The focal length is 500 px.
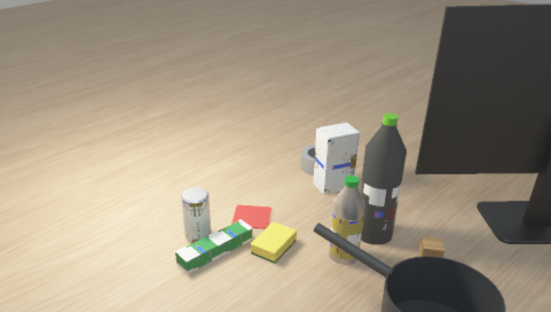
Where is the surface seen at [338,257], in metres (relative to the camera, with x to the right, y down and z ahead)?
(0.140, 0.228, 1.131)

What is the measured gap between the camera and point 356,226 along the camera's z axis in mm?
1089

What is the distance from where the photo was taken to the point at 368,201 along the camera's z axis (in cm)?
115.5

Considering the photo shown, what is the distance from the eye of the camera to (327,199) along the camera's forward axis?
1.370 metres

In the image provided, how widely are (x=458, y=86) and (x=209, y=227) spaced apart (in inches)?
25.01

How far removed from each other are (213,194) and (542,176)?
0.800 metres

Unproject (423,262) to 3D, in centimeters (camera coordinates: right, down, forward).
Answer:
(28.6, 20.7, 99.5)

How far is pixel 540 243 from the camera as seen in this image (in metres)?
1.214

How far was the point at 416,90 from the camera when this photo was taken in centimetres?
207.2

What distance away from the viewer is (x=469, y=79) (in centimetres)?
109.8

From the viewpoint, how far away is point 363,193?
1.161 m

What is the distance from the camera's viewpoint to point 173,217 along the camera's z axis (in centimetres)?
128.1

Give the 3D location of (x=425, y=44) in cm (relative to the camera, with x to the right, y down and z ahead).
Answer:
(74.6, -55.5, 261.9)

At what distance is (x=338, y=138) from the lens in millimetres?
1315
